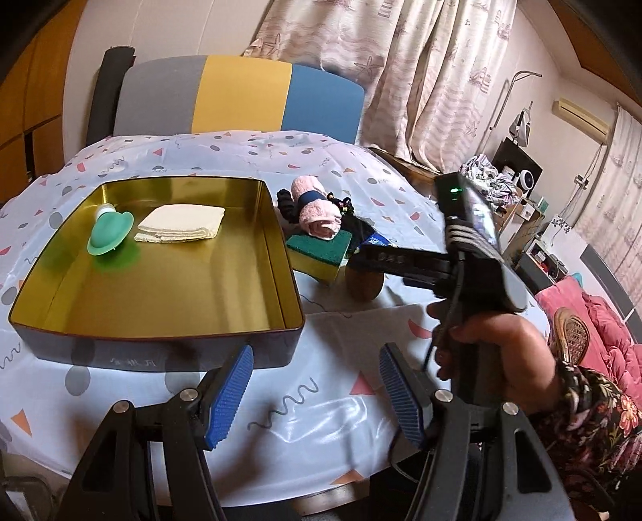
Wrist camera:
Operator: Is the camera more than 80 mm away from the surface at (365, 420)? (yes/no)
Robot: Yes.
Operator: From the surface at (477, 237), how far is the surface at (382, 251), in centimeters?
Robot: About 8.0 cm apart.
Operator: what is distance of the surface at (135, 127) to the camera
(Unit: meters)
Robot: Looks like 0.669 m.
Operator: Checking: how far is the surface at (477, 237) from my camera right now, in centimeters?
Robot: I'd estimate 15.1 cm.
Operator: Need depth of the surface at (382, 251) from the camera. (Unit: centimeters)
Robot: Approximately 20.0 cm.
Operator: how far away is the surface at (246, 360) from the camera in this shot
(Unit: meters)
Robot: Depth: 0.105 m.
